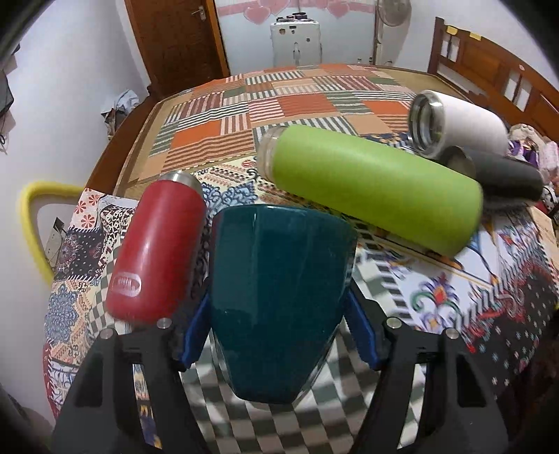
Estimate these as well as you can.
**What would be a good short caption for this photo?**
Colourful cylinders on a patterned tablecloth

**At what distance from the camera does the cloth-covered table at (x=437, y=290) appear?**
approx. 12.7 cm

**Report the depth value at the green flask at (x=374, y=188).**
approx. 12.9 cm

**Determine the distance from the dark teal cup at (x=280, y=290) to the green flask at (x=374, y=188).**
approx. 9.4 cm

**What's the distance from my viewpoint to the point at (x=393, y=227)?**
approx. 13.7 cm

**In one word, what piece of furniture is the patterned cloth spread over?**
Table

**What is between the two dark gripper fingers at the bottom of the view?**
A dark teal cylindrical object is between the gripper fingers.

